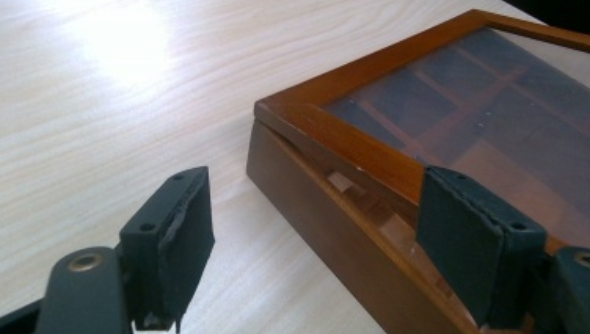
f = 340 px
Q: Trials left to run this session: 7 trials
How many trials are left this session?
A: 7 trials
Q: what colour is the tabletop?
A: The tabletop is a pale beige wood colour.
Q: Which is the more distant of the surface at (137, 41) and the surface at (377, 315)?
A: surface at (137, 41)
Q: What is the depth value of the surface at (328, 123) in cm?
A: 18.1
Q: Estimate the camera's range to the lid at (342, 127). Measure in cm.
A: 17.9
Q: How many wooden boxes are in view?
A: There is one wooden box in view.
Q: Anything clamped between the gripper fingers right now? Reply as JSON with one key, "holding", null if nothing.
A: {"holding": null}
